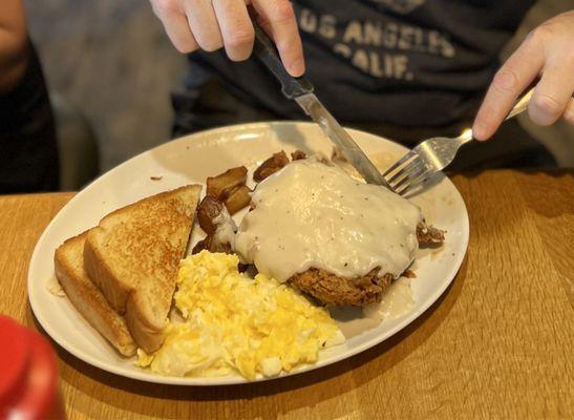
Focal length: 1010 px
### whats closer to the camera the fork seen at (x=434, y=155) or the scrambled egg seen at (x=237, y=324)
the scrambled egg

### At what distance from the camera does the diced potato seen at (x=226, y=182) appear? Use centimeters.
75.6 cm

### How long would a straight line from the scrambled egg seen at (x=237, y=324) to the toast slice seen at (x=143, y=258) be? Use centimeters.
9.6 cm

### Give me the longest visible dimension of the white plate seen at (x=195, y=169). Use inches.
12.5 in

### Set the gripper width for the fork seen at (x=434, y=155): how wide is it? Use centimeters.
2.5 cm

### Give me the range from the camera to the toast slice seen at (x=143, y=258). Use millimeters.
683 mm

